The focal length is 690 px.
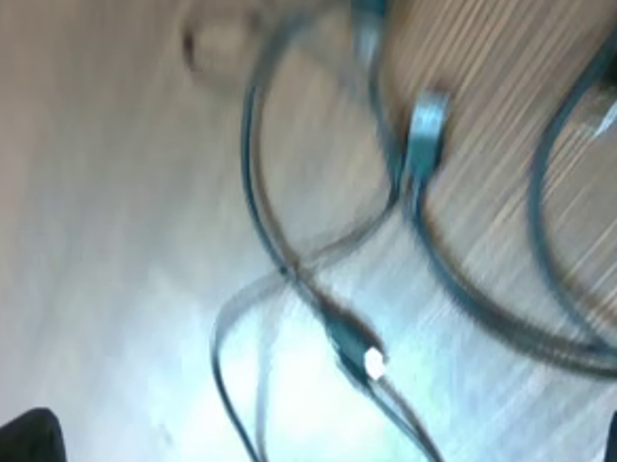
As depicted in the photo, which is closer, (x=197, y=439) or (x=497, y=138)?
(x=497, y=138)

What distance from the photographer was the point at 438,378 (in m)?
0.302

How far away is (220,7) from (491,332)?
0.183 m

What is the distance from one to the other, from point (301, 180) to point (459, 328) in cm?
9.4

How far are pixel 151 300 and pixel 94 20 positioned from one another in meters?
0.149

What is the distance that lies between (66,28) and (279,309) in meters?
0.181

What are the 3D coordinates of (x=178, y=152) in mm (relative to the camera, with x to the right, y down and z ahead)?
(-63, -39, 339)

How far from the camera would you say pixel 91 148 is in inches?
14.51

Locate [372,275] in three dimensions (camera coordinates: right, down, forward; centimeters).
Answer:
(2.9, 1.9, 30.3)

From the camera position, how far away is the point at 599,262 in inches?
9.92

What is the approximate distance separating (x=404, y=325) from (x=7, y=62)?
0.858 feet

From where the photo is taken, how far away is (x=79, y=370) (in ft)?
1.402

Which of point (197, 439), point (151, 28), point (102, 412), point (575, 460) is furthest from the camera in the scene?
point (102, 412)

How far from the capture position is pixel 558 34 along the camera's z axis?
0.772ft

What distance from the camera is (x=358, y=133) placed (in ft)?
0.941

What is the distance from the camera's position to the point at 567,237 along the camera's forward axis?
255 millimetres

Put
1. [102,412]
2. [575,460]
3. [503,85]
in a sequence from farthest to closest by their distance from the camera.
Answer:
[102,412] > [575,460] > [503,85]

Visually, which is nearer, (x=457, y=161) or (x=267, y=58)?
(x=457, y=161)

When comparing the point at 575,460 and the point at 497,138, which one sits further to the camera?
the point at 575,460

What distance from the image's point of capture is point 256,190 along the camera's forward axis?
32.2cm

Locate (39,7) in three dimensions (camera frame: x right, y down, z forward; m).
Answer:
(-0.140, -0.117, 0.359)

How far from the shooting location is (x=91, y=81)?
35.5cm

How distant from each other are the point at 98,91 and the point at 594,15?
0.795ft
